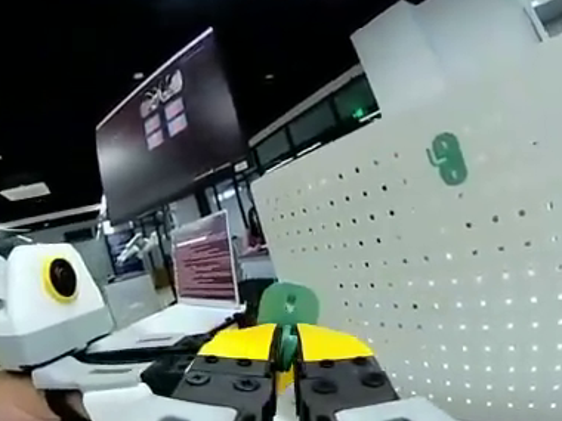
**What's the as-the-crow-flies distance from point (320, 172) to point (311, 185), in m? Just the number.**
0.025

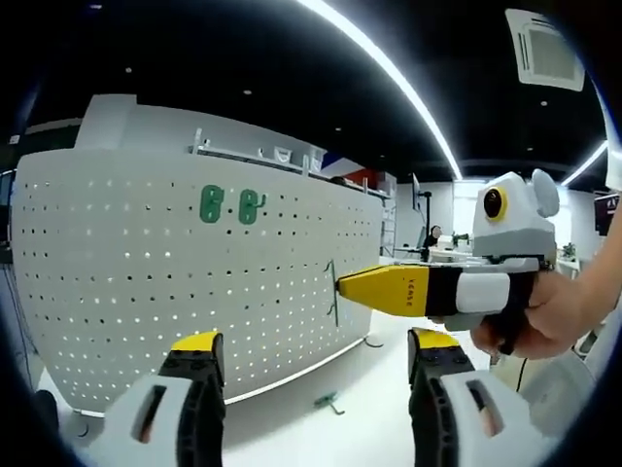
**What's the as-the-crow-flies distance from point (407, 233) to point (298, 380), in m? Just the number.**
5.274

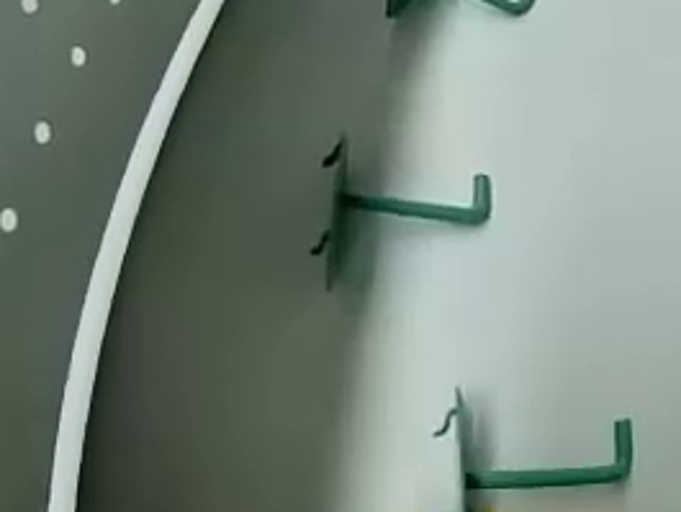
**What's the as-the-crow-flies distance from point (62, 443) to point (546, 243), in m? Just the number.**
0.155

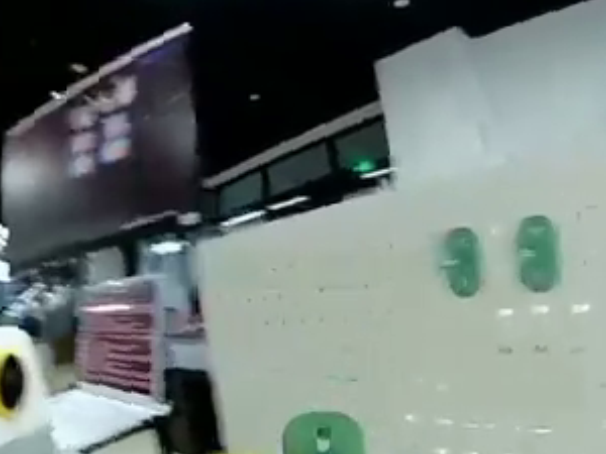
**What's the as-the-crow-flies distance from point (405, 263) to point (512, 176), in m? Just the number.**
0.097

